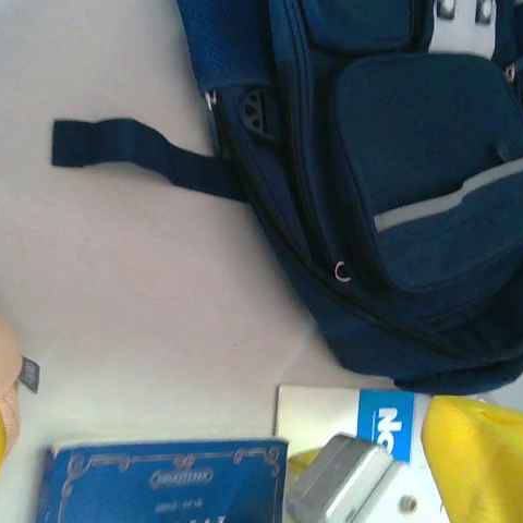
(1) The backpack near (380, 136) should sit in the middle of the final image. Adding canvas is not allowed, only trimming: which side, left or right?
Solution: Left.
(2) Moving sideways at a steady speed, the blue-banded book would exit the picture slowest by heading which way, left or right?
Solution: Right.
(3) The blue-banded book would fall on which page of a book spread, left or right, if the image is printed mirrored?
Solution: Right.
